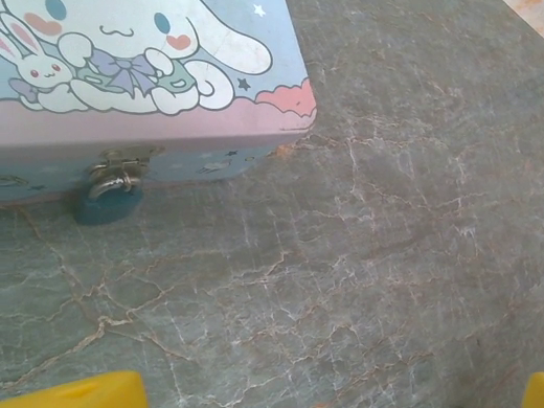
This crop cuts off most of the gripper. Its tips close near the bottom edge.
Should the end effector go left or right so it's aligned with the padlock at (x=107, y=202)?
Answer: Left
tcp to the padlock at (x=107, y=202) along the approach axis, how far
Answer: About 9.3 centimetres
